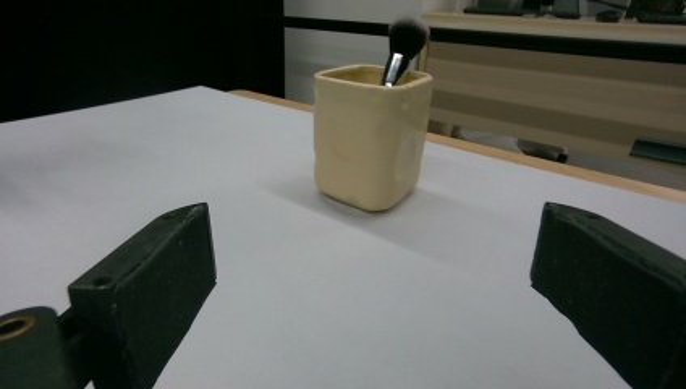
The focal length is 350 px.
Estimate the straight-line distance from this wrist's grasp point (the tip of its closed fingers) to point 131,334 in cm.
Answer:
7.2

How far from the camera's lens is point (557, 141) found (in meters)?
1.329

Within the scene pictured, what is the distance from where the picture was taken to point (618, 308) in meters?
0.065

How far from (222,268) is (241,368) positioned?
8.2cm

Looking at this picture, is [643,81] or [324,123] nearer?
[324,123]

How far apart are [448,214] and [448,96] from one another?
131.2 cm

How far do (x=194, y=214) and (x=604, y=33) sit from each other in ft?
4.640

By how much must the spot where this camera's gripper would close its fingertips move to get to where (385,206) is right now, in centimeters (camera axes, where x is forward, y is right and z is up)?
(19.2, 2.9, -0.4)

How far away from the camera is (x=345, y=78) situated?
12.67 inches

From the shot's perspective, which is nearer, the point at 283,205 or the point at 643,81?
the point at 283,205

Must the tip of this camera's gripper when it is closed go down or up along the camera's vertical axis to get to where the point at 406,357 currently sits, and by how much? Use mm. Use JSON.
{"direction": "down", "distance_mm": 80}

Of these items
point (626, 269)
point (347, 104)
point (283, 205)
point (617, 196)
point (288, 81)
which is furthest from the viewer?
point (288, 81)

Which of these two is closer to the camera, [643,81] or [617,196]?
[617,196]

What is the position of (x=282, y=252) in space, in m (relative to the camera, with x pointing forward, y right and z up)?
(0.260, -0.044, -0.043)

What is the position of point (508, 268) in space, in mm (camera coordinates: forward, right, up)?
(252, 120, -53)

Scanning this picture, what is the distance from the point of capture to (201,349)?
0.610 ft

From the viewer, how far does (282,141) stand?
0.460m

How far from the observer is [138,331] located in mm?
60

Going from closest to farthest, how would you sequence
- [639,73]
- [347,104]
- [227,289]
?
[227,289] → [347,104] → [639,73]

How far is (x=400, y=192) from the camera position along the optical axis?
310mm

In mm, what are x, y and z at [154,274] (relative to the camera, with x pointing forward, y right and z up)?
(64, -34, -15)

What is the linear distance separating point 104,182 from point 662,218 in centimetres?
53.1

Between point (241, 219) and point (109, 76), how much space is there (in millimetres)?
1357

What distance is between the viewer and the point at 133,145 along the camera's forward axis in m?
0.431

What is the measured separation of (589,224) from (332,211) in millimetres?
247

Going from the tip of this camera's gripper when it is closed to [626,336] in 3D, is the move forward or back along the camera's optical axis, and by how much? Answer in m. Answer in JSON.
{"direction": "back", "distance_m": 0.048}

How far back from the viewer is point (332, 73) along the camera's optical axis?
305 millimetres
